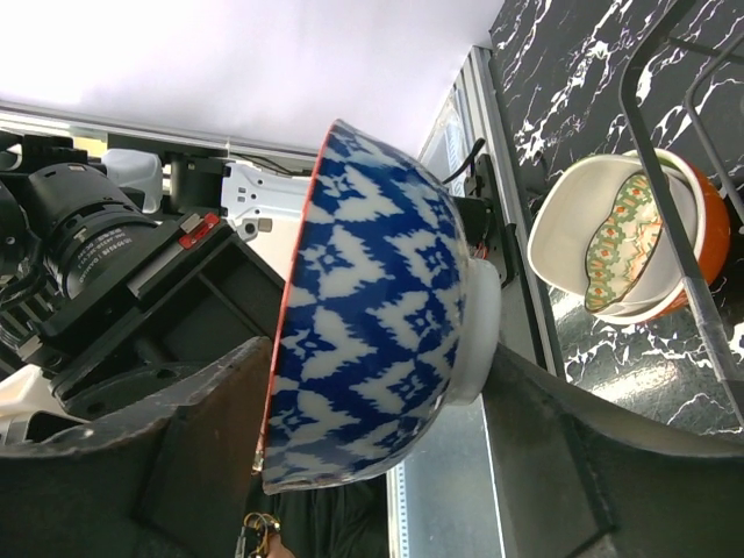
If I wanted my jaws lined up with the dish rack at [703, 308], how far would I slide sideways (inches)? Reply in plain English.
For the fingers to line up with the dish rack, the hand should shift 5.4 inches right.
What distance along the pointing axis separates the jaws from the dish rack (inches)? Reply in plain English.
For the fingertips to be even with the dish rack, the arm must advance 1.2 inches.
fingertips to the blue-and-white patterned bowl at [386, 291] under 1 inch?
no
